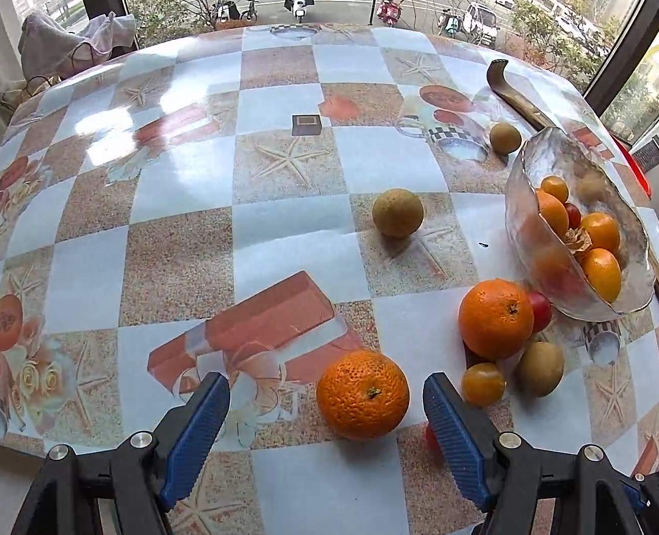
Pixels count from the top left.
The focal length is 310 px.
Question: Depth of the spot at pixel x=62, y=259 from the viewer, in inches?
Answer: 5.8 in

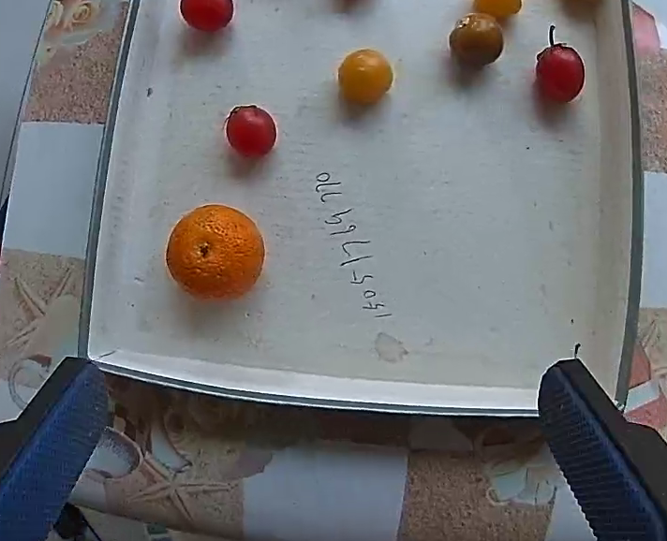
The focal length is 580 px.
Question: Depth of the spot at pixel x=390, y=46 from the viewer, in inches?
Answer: 9.3 in

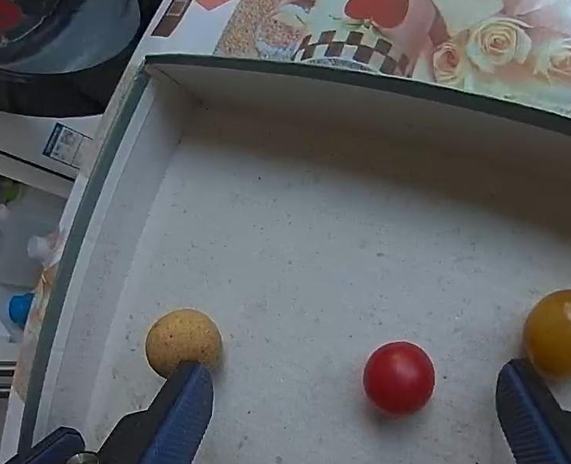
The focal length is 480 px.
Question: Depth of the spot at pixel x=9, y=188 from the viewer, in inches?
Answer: 33.0 in

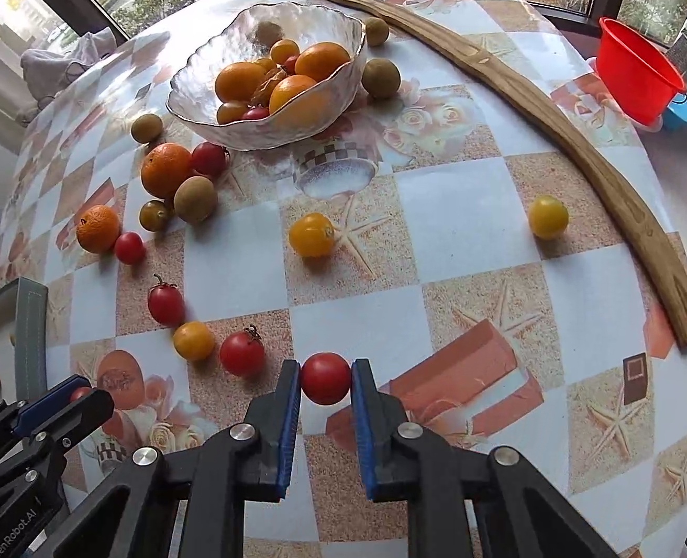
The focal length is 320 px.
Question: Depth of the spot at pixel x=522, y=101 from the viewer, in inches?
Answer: 6.0 in

